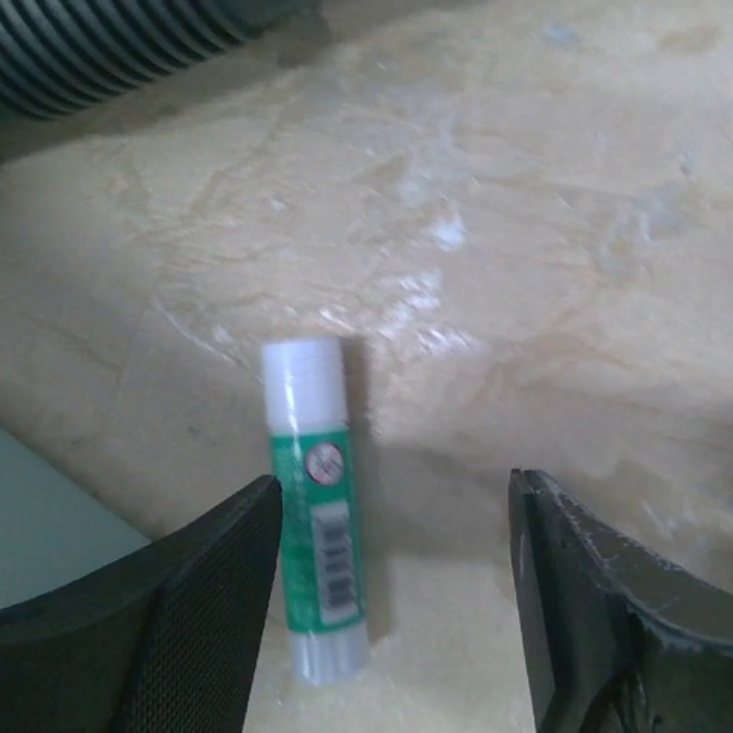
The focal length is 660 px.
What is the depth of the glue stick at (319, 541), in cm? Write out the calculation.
Real size ≈ 8.1 cm
Edges: (300, 341), (333, 682)
Size in the image = √((333 - 300)² + (682 - 341)²) = 343 px
Depth = focal length × real size / size in the image = 660 × 8.1 / 343 = 15.6 cm
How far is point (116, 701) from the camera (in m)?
0.07
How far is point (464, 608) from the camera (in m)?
0.17
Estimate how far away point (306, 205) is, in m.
0.17
